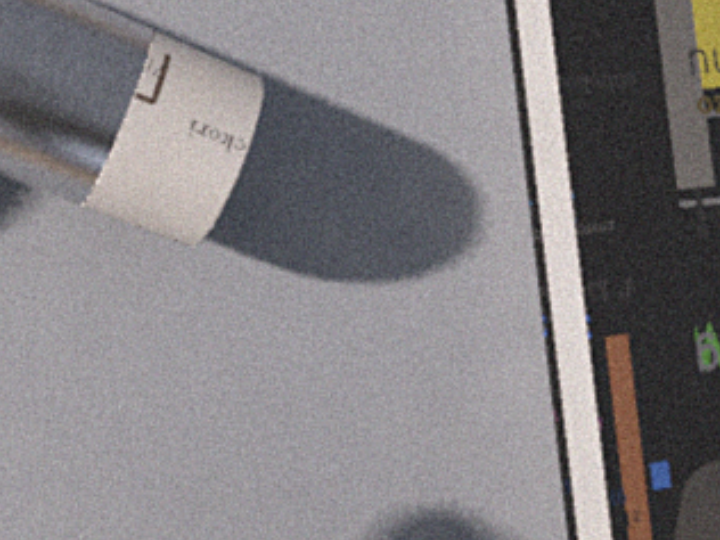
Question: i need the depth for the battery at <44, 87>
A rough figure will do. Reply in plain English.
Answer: The distance from the camera to the battery at <44, 87> is 14 cm.

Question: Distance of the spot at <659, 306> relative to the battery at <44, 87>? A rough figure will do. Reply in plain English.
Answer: Straight-line distance, the battery at <44, 87> to the spot at <659, 306>: 10 cm.

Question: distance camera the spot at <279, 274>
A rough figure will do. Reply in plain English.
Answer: The spot at <279, 274> is at a depth of 18 cm.

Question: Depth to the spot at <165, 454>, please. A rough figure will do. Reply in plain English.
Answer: In this image, the depth of the spot at <165, 454> is roughly 17 cm.

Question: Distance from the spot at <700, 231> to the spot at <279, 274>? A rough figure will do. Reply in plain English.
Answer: Straight-line distance, the spot at <279, 274> to the spot at <700, 231>: 7 cm.

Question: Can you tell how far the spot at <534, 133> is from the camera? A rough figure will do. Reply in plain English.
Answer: By my estimate, the spot at <534, 133> is 19 cm from the camera.

